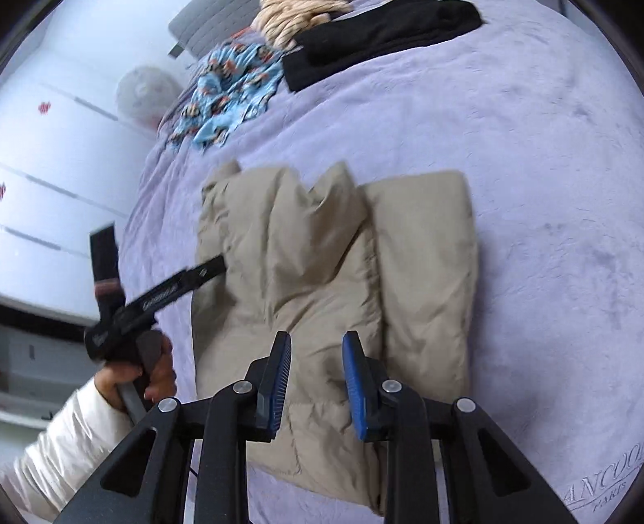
**Question:** When you look at this picture and think about how far things are from the camera, which would you say is nearer, the surface at (198, 122) or the surface at (188, 389)?
**Answer:** The surface at (188, 389), by the look of it.

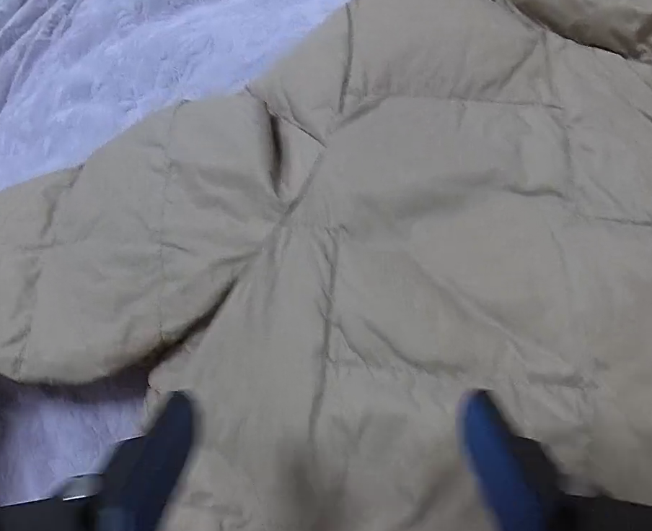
**Question:** When you look at this picture and think about how far things are from the camera, which would you say is nearer, the surface at (36, 446) or the surface at (553, 296)?
**Answer:** The surface at (553, 296), by the look of it.

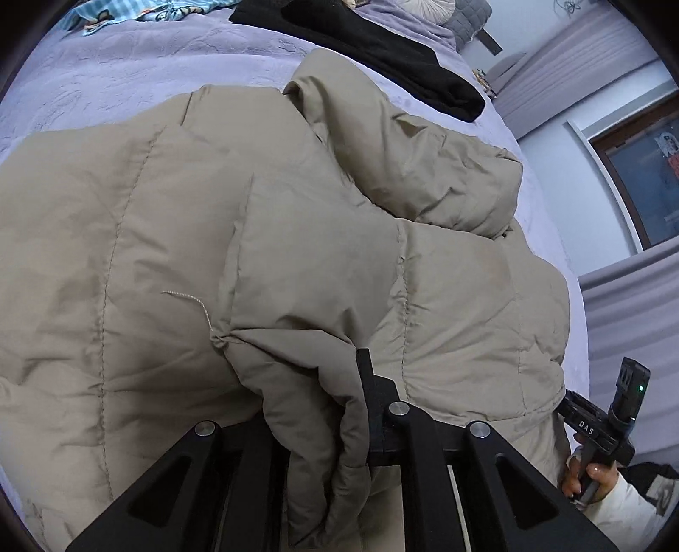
**Question:** When you look at this picture and think about how far things are from the camera, which would you say is nearer, the surface at (384, 402) or the surface at (503, 370)?
**Answer:** The surface at (384, 402), by the look of it.

